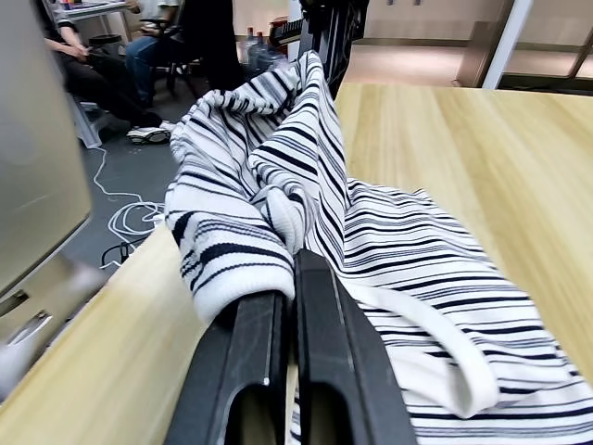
### the depth at the point at (3, 362)?
Estimated at 0.166 m.

### Compare the hem at (243, 284) with the point at (166, 269): which one is closer to the camera?
The hem at (243, 284) is closer to the camera.

### How far away does the point at (42, 226) sit from the point where this was shot?
Maybe 0.166 m.

### At what distance from the camera does the point at (173, 228) appear?
Depth: 0.086 m.

### How far is the point at (241, 133) to the hem at (243, 284)?
Just about 0.103 m.

### The point at (379, 258) is how far from the camera?
That's 0.208 m.

### how far away is the point at (241, 133) from the camera in this shot
It's 0.144 m away.

### Report the depth value at the point at (475, 200).
Depth: 0.298 m.

